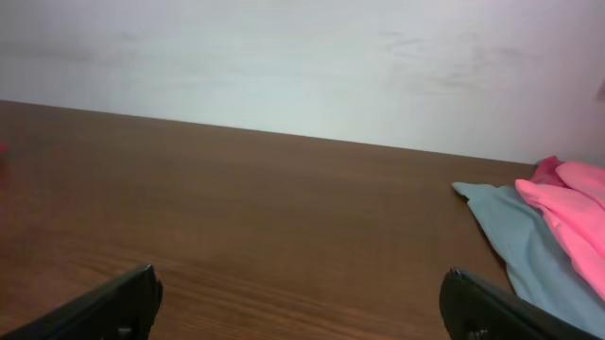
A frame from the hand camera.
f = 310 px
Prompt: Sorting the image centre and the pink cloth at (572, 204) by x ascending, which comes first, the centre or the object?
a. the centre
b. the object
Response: a.

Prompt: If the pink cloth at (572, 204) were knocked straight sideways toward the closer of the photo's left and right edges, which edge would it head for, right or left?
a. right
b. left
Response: a.

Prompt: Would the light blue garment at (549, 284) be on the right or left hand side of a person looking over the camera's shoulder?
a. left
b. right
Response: b.

